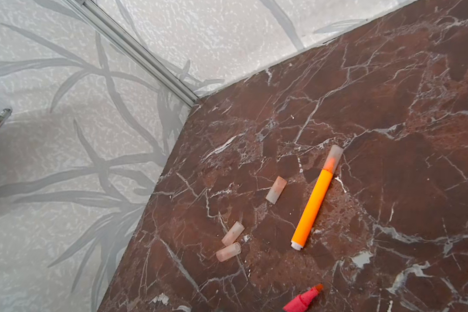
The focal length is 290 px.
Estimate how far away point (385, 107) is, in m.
0.377
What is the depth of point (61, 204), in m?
0.649
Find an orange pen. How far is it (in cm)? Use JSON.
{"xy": [302, 231], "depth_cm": 35.2}
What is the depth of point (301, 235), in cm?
35.0
